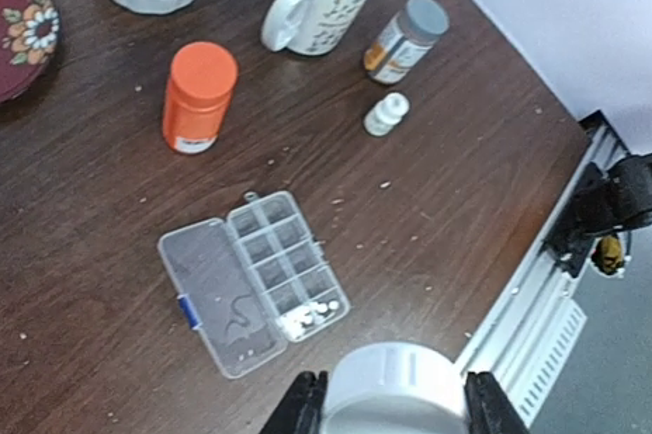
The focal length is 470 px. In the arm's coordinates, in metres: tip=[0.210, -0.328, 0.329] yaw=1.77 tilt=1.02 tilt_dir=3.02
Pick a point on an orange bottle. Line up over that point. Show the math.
Orange bottle: at (203, 68)
Going straight down, the gripper lands at: (394, 396)
Gap right in the image ≈ -0.059 m
Gap up in the image ≈ 0.221 m
Image right, in the arm's axes = (cos(yaw), sin(yaw)) = (cos(1.77), sin(1.77)) = (-0.198, 0.980)
Image up, in the arm's axes = (-sin(yaw), cos(yaw)) = (-0.980, -0.198)
Move = gap right · image right + gap up · image up = -0.059 · (-0.198, 0.980) + 0.221 · (-0.980, -0.198) = (-0.205, -0.102) m
Goal = tip + move = (0.210, -0.328) + (-0.205, -0.102) = (0.005, -0.430) m
Distance to move = √((-0.205)² + (-0.102)²) = 0.229 m
Lined up to begin with (within 0.02 m)? 0.229 ≥ 0.02, so no
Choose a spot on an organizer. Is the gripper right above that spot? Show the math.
Organizer: at (259, 288)
Going straight down, the gripper lands at: (394, 396)
Gap right in the image ≈ 0.027 m (measured parallel to the ground, though from here the point appears left of the landing spot)
Gap up in the image ≈ 0.088 m
Image right, in the arm's axes = (cos(yaw), sin(yaw)) = (cos(1.77), sin(1.77)) = (-0.198, 0.980)
Image up, in the arm's axes = (-sin(yaw), cos(yaw)) = (-0.980, -0.198)
Move = gap right · image right + gap up · image up = 0.027 · (-0.198, 0.980) + 0.088 · (-0.980, -0.198) = (-0.092, 0.009) m
Goal = tip + move = (0.210, -0.328) + (-0.092, 0.009) = (0.118, -0.319) m
Distance to move = √((-0.092)² + 0.009²) = 0.092 m
Lined up (within 0.02 m)? 0.092 ≥ 0.02, so no
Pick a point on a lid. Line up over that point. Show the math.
Lid: at (422, 14)
Going straight down, the gripper lands at: (394, 396)
Gap right in the image ≈ 0.134 m
Gap up in the image ≈ 0.362 m
Image right, in the arm's axes = (cos(yaw), sin(yaw)) = (cos(1.77), sin(1.77)) = (-0.198, 0.980)
Image up, in the arm's axes = (-sin(yaw), cos(yaw)) = (-0.980, -0.198)
Move = gap right · image right + gap up · image up = 0.134 · (-0.198, 0.980) + 0.362 · (-0.980, -0.198) = (-0.381, 0.060) m
Goal = tip + move = (0.210, -0.328) + (-0.381, 0.060) = (-0.171, -0.268) m
Distance to move = √((-0.381)² + 0.060²) = 0.386 m
Lined up to begin with (within 0.02 m)? 0.386 ≥ 0.02, so no
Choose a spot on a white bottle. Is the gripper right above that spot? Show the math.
White bottle: at (387, 113)
Going straight down, the gripper lands at: (394, 396)
Gap right in the image ≈ 0.130 m
Gap up in the image ≈ 0.278 m
Image right, in the arm's axes = (cos(yaw), sin(yaw)) = (cos(1.77), sin(1.77)) = (-0.198, 0.980)
Image up, in the arm's axes = (-sin(yaw), cos(yaw)) = (-0.980, -0.198)
Move = gap right · image right + gap up · image up = 0.130 · (-0.198, 0.980) + 0.278 · (-0.980, -0.198) = (-0.298, 0.072) m
Goal = tip + move = (0.210, -0.328) + (-0.298, 0.072) = (-0.088, -0.256) m
Distance to move = √((-0.298)² + 0.072²) = 0.307 m
Lined up (within 0.02 m)? 0.307 ≥ 0.02, so no
